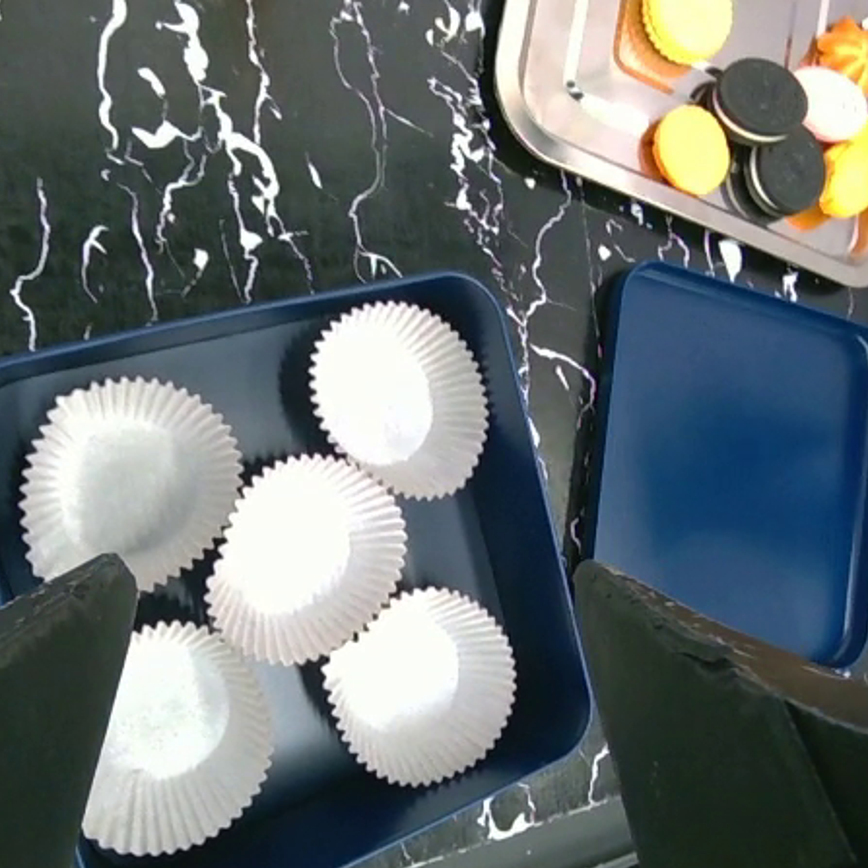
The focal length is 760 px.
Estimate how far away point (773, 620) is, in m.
0.39
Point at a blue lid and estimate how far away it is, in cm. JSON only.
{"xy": [746, 399], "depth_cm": 38.7}
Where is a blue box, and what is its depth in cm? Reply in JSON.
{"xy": [484, 542], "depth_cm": 32.5}
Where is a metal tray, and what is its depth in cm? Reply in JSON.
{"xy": [579, 101], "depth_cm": 35.1}
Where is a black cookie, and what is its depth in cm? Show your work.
Location: (760, 101)
Edges: (731, 64), (784, 136)
Size in the image = sqrt((784 - 731)**2 + (136 - 64)**2) = 89 px
True size ~ 4.4 cm
Depth = focal length * true size / size in the image = 760 * 4.4 / 89 = 37.6 cm
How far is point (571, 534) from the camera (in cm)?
34.7
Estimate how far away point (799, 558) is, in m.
0.40
